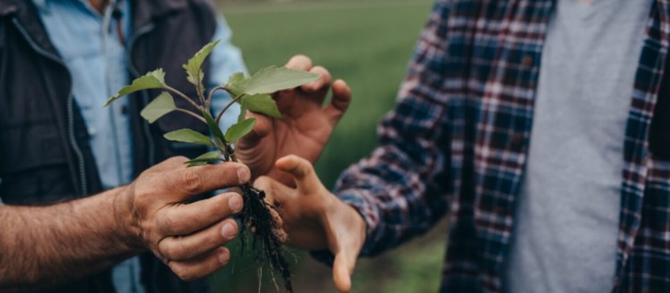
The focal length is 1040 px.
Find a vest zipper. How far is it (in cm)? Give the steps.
Position in the image: (69, 104)
Edges: (16, 18), (88, 192)
Size in the image = √((88 − 16)² + (192 − 18)²) = 188 px
Actual size ≈ 19.5 cm
Depth = focal length × actual size / size in the image = 1040 × 19.5 / 188 = 107.9 cm
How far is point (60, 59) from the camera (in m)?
1.075
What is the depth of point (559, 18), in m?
1.055
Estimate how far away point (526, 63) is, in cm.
105.9
